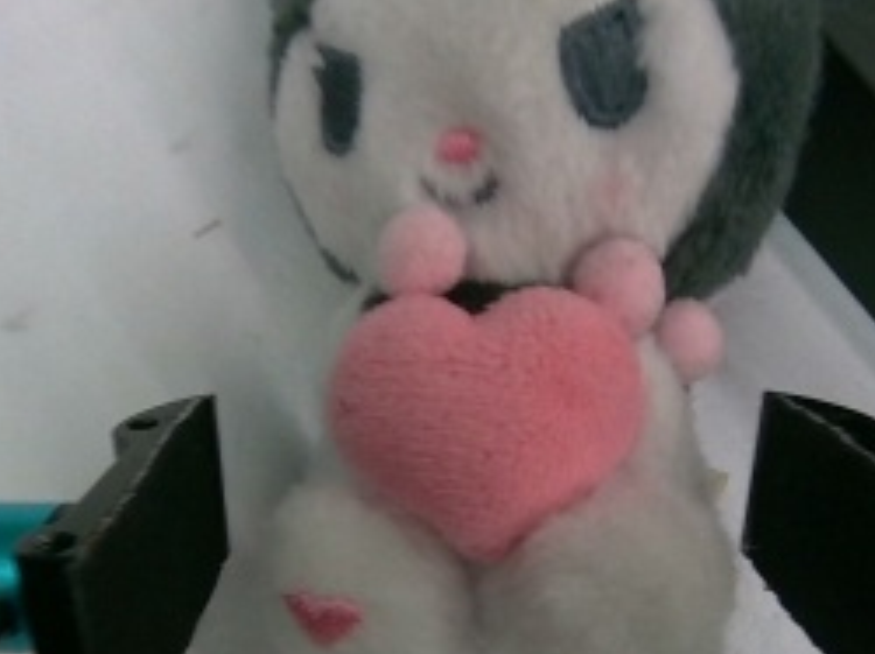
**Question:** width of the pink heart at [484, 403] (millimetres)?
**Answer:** 26 millimetres

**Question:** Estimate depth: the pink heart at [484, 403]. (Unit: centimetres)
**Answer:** 7 centimetres

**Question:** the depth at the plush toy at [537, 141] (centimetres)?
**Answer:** 7 centimetres

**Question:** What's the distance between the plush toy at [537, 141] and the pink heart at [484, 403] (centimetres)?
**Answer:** 3 centimetres

